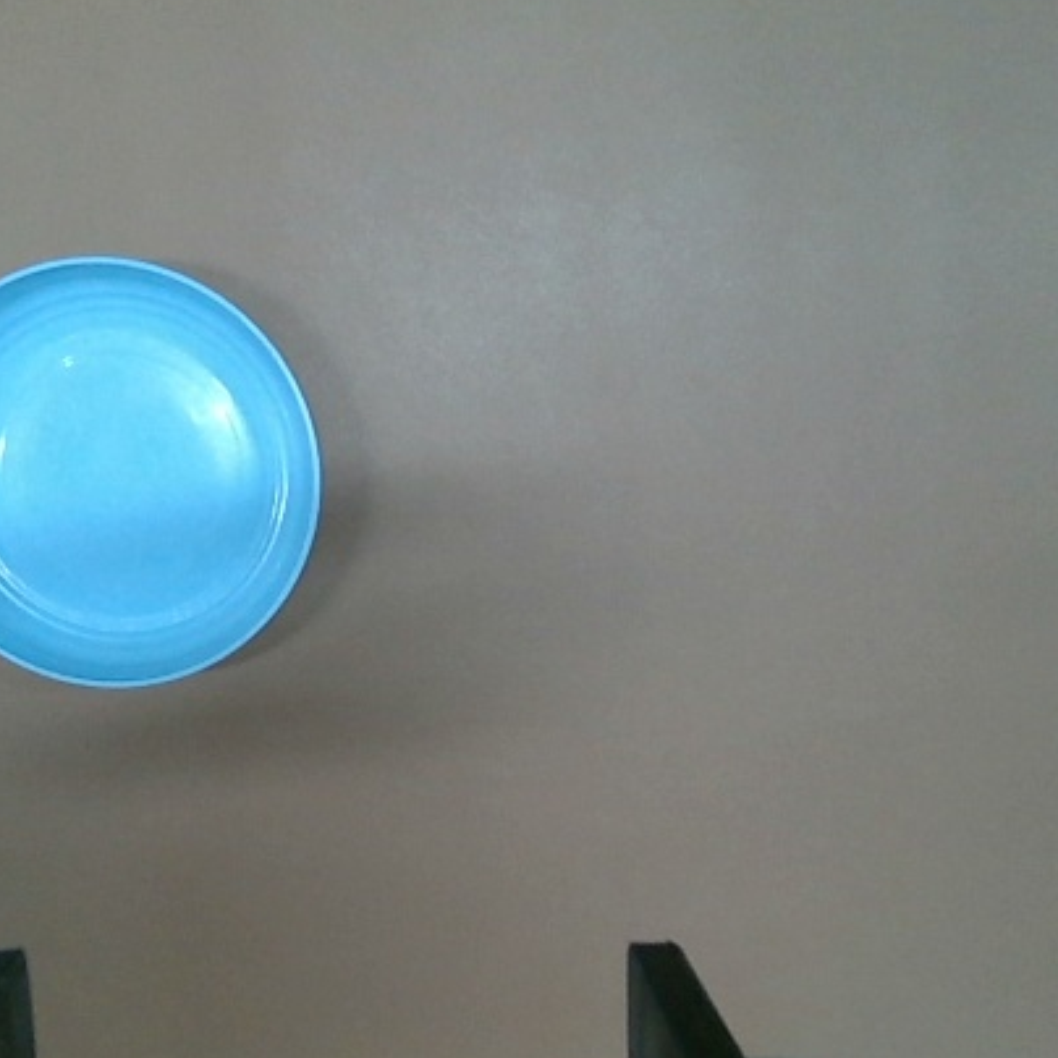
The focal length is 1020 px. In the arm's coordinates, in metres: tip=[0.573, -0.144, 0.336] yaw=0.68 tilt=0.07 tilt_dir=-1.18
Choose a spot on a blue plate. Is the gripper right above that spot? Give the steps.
Blue plate: pixel (111, 475)
Going straight down, the gripper lands at: (382, 589)
Error right in the picture ≈ -0.129 m
Error up in the picture ≈ 0.057 m
Picture right, in the arm's axes = (cos(yaw), sin(yaw)) = (cos(0.68), sin(0.68)) = (0.778, 0.629)
Picture up, in the arm's axes = (-sin(yaw), cos(yaw)) = (-0.629, 0.778)
Move = error right × picture right + error up × picture up = -0.129 × (0.778, 0.629) + 0.057 × (-0.629, 0.778) = (-0.136, -0.037) m
Goal = tip + move = (0.573, -0.144) + (-0.136, -0.037) = (0.437, -0.181) m
Length of the move = √((-0.136)² + (-0.037)²) = 0.141 m
Lined up (within 0.02 m)? 0.141 ≥ 0.02, so no
